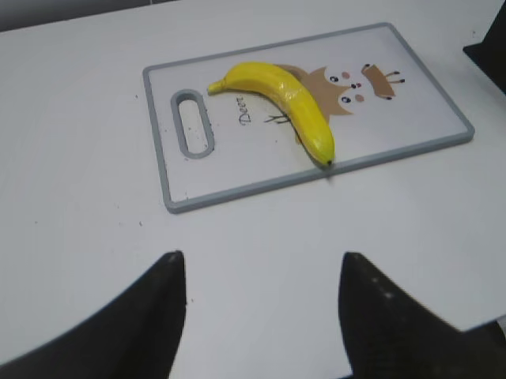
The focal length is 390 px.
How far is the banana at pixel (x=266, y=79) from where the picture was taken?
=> 46.1 cm.
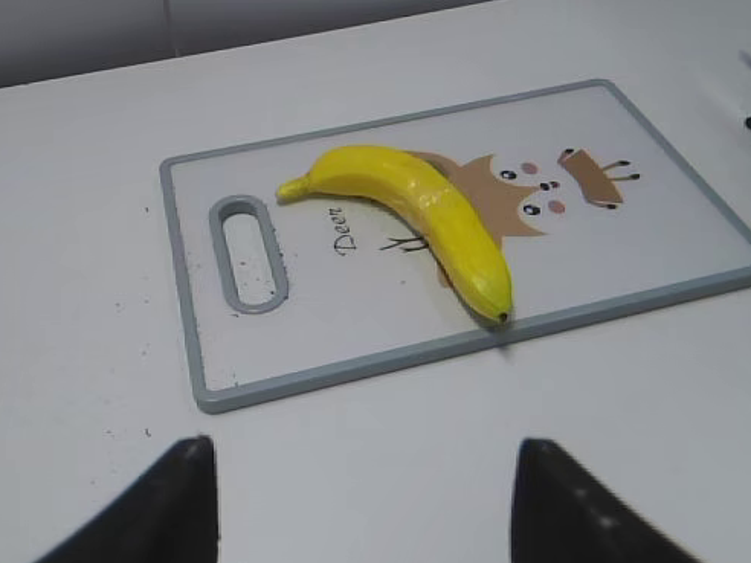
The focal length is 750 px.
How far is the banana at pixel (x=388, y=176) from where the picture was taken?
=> 48.5 cm.
